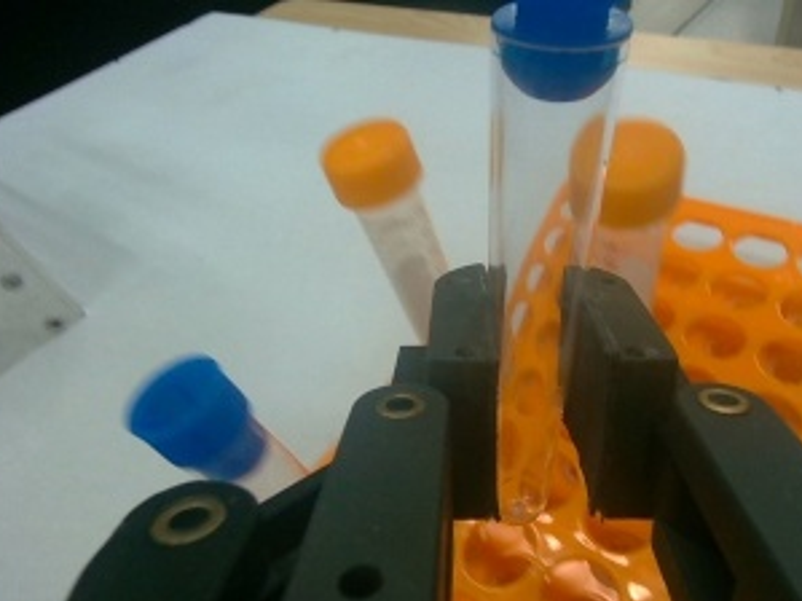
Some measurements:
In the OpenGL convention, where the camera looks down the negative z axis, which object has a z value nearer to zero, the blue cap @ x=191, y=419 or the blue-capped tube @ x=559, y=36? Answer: The blue-capped tube.
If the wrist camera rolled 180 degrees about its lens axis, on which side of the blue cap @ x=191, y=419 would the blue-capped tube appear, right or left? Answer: Left.
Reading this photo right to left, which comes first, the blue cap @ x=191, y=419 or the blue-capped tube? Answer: The blue-capped tube.
